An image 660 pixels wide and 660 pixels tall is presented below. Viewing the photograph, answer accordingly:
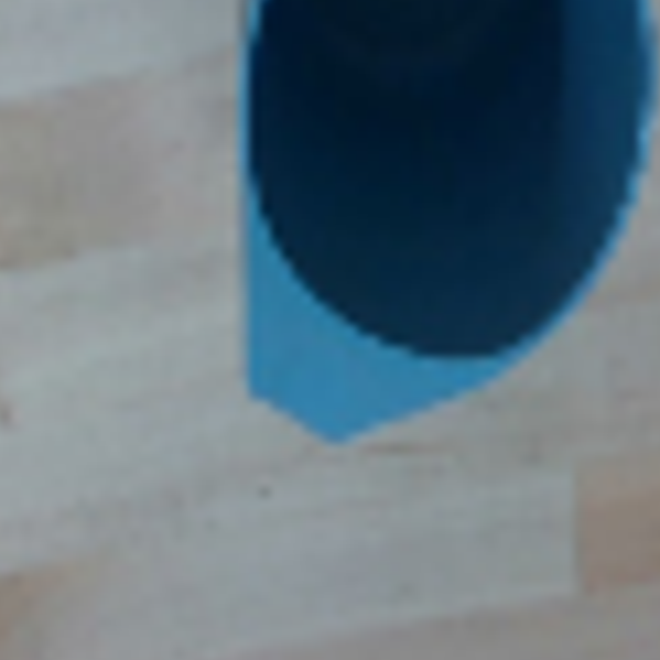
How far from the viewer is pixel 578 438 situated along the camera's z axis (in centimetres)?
36.3

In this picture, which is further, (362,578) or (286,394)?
(362,578)

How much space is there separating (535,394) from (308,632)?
84 mm

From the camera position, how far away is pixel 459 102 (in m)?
0.315

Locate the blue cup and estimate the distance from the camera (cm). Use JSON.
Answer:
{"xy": [449, 70], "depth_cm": 32.8}

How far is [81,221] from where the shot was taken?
1.132ft

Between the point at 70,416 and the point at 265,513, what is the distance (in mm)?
57

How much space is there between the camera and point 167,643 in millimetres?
386

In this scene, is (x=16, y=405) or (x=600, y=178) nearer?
(x=600, y=178)

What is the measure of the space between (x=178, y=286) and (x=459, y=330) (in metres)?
0.126

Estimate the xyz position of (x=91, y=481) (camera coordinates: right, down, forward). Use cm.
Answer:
(-6.6, 3.1, 36.9)

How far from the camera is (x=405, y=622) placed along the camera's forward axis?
38.3 centimetres

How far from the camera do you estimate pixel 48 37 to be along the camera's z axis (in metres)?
0.330

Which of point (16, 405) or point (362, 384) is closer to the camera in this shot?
point (362, 384)

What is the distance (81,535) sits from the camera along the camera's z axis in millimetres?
374

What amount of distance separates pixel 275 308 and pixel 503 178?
6.0 centimetres

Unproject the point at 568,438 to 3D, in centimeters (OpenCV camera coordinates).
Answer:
(6.4, 2.2, 36.3)

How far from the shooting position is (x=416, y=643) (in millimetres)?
385
